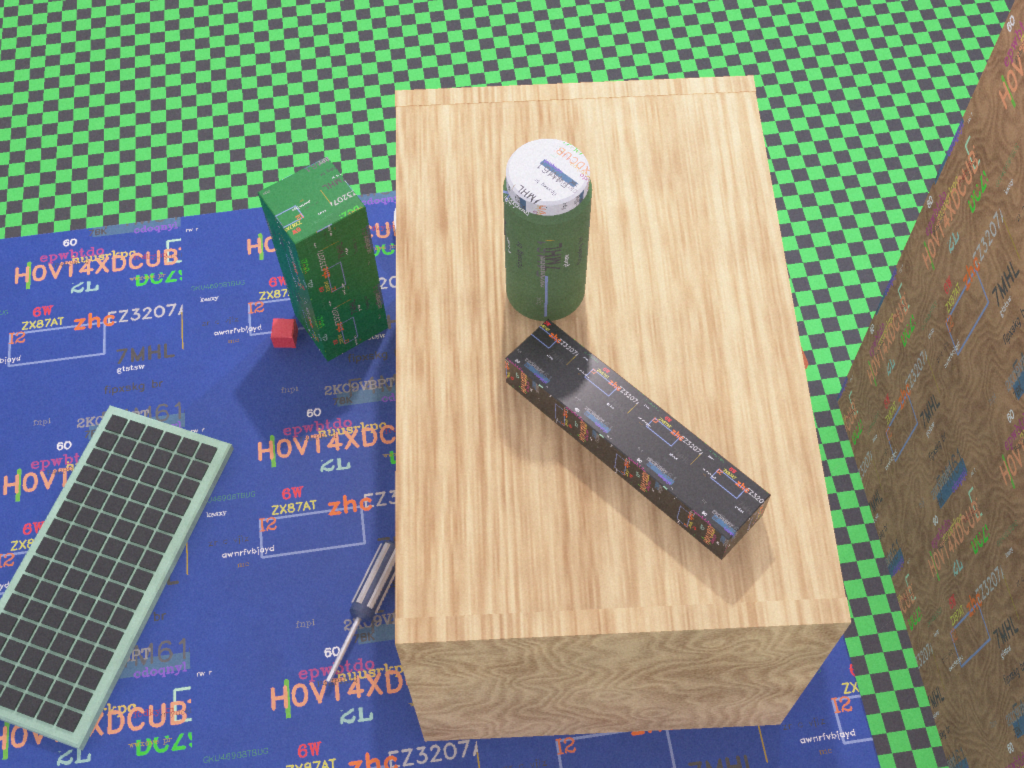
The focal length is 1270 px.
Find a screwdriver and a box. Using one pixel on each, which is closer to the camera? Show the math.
Screwdriver: pixel (370, 594), depth ≈ 112.2 cm
Box: pixel (636, 438), depth ≈ 87.2 cm
Compare the depths: 87.2 < 112.2
Closer: box
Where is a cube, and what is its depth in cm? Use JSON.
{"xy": [284, 333], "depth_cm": 125.4}
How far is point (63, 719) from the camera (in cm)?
107.8
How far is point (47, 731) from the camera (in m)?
1.076
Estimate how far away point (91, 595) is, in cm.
113.4
